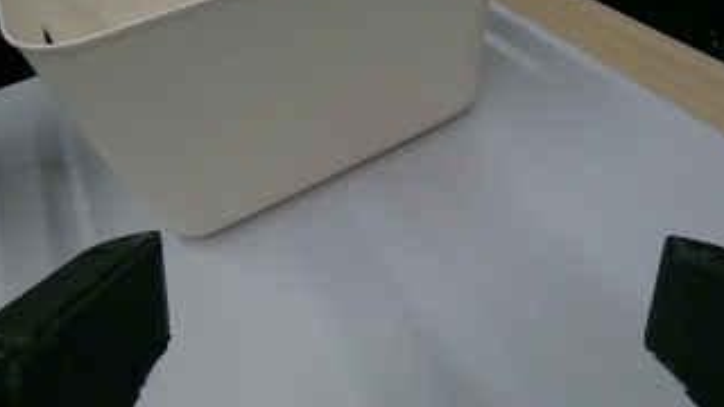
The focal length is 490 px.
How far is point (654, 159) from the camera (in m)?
0.31
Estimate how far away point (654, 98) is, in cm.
34.9
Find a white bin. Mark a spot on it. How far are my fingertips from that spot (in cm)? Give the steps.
Where the fingertips would meet: pixel (395, 238), depth ≈ 11.2 cm
White bin: pixel (250, 59), depth ≈ 23.4 cm
Ahead = object depth - fingertip depth = 23.4 - 11.2 = 12.2 cm
Right of the fingertips ≈ -6.0 cm
Down from the fingertips ≈ -7.8 cm
Straight-line distance = √(ahead² + right² + down²) = √(12.2² + (-6.0)² + (-7.8)²) = 15.7 cm
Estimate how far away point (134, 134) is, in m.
0.24
